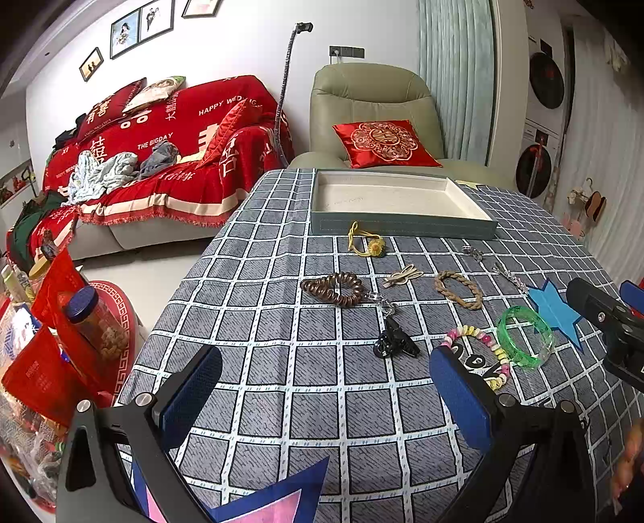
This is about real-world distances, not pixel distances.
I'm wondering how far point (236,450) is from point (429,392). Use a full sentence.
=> From point (429,392) to point (236,450) it is 14.6cm.
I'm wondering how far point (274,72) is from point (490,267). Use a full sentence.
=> From point (490,267) to point (274,72) it is 183.5cm.
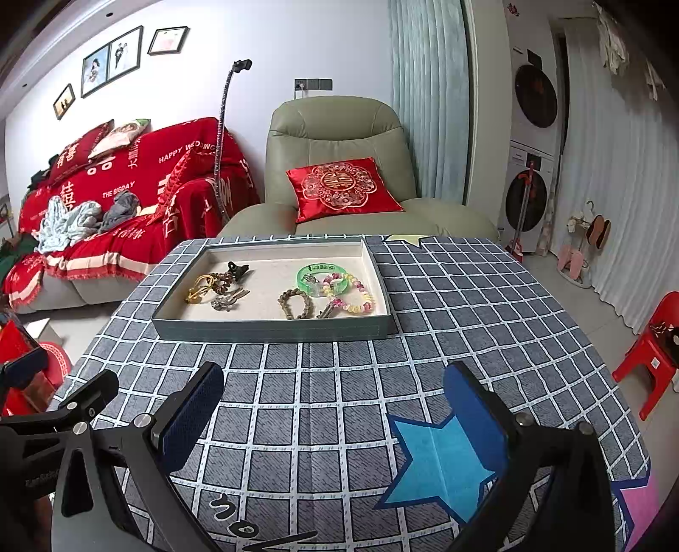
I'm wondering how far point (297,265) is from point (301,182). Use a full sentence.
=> From point (301,182) to point (297,265) it is 73.8cm.
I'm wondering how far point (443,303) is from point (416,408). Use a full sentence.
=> From point (416,408) to point (443,303) it is 17.7cm.
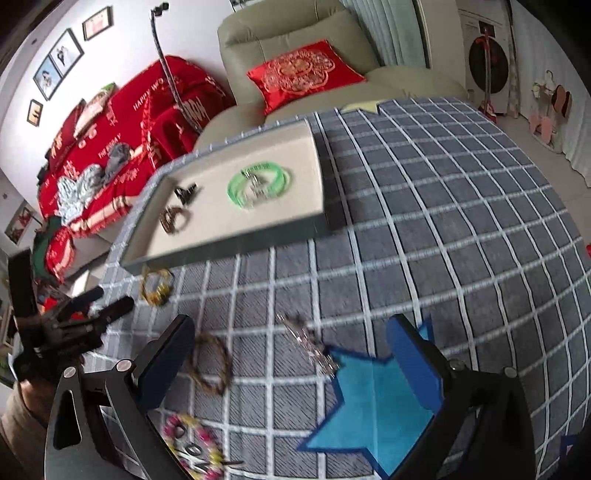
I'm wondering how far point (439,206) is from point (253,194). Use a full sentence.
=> From point (253,194) to point (439,206) it is 21.5cm.
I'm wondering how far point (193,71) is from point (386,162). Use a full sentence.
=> From point (386,162) to point (193,71) it is 152.0cm.
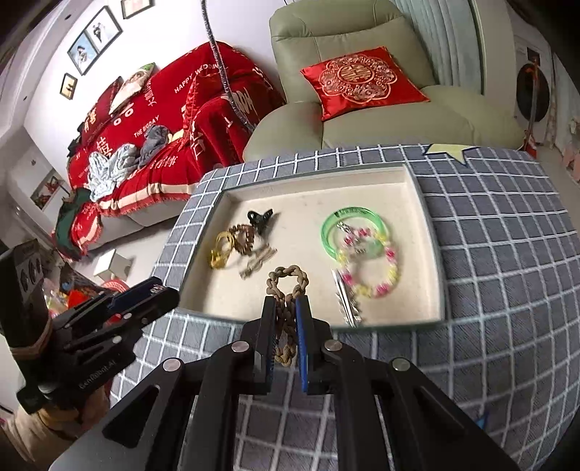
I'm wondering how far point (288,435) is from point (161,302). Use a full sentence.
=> From point (161,302) to point (288,435) it is 16.7cm.
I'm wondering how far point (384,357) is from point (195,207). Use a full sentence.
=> From point (195,207) to point (384,357) it is 40.3cm.
